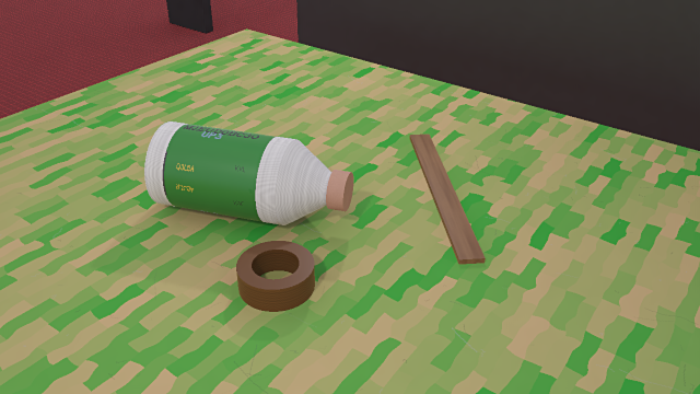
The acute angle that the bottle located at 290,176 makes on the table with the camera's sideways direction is 16 degrees.
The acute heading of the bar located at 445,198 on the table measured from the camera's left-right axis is 84 degrees.
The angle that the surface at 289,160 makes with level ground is 41 degrees.
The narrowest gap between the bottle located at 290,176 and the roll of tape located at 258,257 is 2.5 cm.
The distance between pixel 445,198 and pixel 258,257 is 17.1 cm.
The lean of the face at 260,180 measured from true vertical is 31 degrees.
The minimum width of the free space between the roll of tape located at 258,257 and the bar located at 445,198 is 10.5 cm.
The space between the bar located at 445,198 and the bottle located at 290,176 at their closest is 7.3 cm.
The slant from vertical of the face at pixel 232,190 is 11 degrees.
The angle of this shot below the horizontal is 33 degrees.
